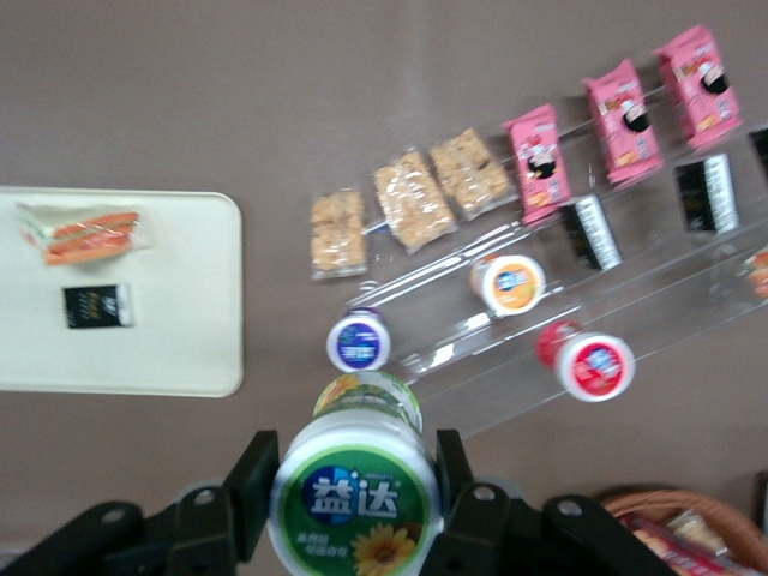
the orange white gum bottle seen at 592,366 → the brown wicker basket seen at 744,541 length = 45.3 cm
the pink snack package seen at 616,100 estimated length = 12.1 cm
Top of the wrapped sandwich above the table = 10.5 cm
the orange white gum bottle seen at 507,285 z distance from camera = 42.6 cm
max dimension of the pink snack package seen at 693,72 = 11.9 cm
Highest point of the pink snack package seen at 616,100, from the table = 6.8 cm
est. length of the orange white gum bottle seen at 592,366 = 9.2 cm
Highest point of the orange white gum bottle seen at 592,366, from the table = 23.3 cm
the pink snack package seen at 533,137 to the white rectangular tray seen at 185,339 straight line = 49.9 cm
